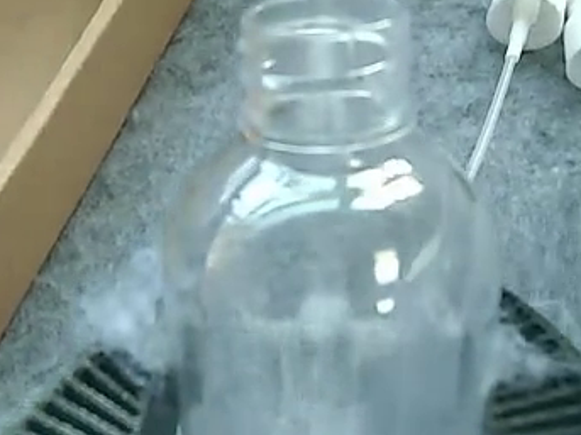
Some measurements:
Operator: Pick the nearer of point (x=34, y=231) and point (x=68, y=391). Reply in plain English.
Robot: It's point (x=68, y=391).
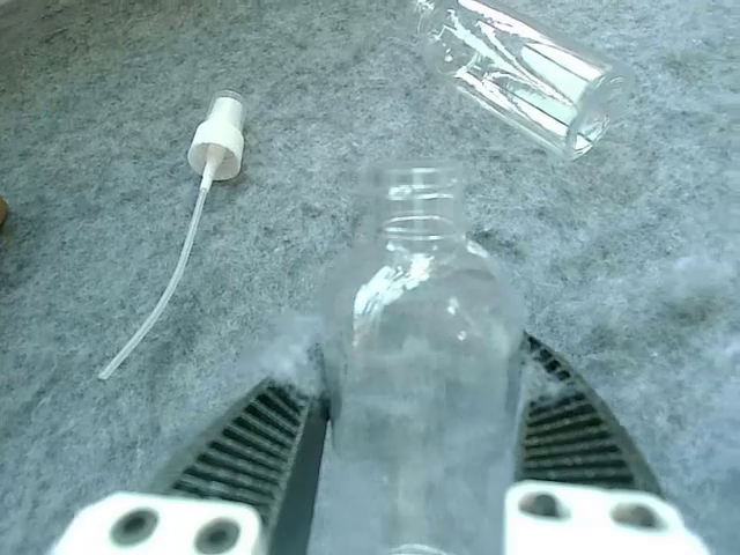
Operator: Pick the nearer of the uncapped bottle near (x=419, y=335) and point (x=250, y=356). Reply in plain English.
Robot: It's the uncapped bottle near (x=419, y=335).
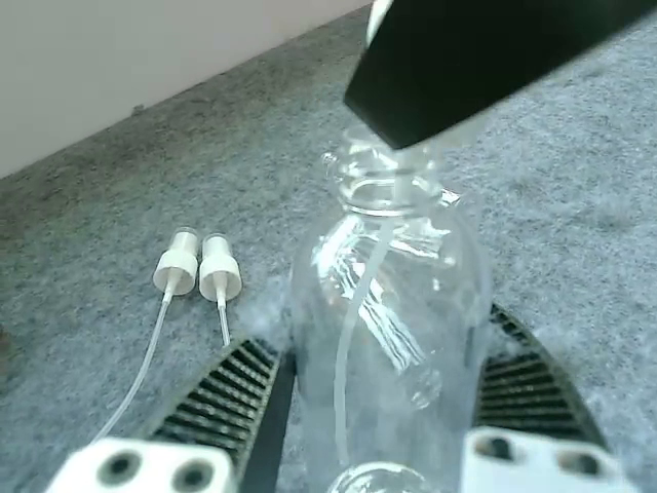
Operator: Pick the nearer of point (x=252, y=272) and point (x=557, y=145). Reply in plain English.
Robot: It's point (x=252, y=272).
